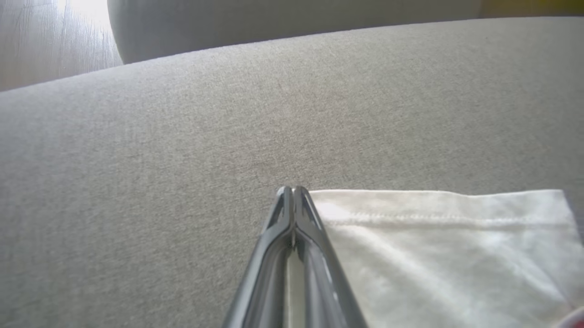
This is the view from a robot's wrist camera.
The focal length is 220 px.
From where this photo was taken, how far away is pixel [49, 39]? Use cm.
54.1 centimetres
